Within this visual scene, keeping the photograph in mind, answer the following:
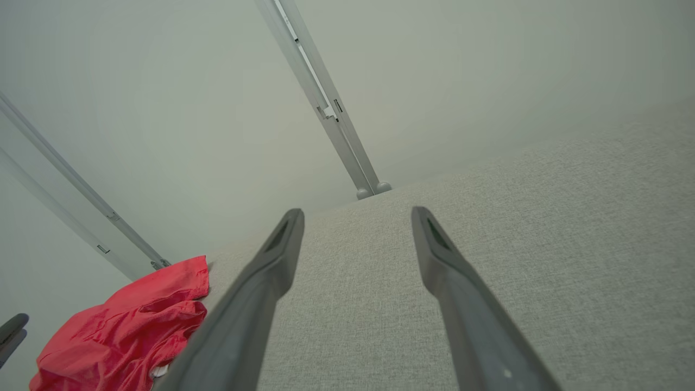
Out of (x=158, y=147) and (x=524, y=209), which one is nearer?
(x=524, y=209)

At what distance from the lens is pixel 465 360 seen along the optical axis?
6.3cm

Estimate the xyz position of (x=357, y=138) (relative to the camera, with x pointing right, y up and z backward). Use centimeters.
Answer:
(2.6, 15.3, -72.5)

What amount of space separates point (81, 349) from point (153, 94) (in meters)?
0.699

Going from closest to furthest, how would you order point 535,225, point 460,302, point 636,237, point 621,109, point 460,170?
point 460,302
point 636,237
point 535,225
point 460,170
point 621,109

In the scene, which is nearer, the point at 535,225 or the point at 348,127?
the point at 535,225

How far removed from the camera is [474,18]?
0.536 meters

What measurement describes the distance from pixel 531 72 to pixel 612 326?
57.5 centimetres

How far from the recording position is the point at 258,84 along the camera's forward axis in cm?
69.6

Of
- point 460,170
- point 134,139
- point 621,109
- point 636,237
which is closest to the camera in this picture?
point 636,237

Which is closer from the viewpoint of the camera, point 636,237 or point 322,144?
point 636,237

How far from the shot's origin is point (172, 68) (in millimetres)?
715

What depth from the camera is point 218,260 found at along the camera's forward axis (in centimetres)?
54.1

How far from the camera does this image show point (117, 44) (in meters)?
0.706

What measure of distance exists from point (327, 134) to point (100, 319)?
58.5 cm

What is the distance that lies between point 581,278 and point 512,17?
1.806ft

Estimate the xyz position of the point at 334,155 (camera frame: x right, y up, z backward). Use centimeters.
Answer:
(-3.7, 11.3, -76.4)

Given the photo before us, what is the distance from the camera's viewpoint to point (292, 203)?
0.883 m

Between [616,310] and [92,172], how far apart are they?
1421mm

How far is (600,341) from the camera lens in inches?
6.42

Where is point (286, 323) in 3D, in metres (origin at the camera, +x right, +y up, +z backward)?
(-0.069, -0.145, -0.300)

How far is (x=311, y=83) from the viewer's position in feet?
2.206

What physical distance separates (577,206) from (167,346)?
19.62 inches
